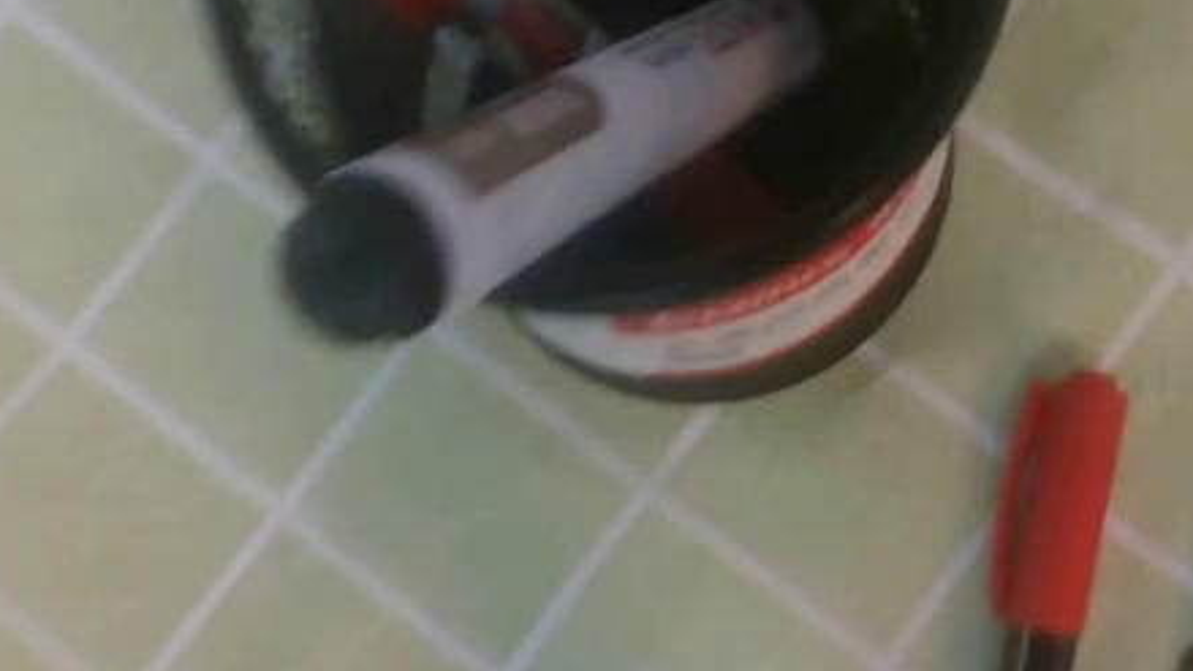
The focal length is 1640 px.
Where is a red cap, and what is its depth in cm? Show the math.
Position in the image: (1063, 463)
Opposite edges: (1029, 628), (1082, 372)
Size in the image = sqrt((1082 - 1029)^2 + (628 - 372)^2) = 261 px
True size ≈ 4.1 cm
Distance from the camera = focal length * true size / size in the image = 1640 * 4.1 / 261 = 25.8 cm
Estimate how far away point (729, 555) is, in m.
0.269
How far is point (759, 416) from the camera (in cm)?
27.1
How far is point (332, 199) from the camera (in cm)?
15.4
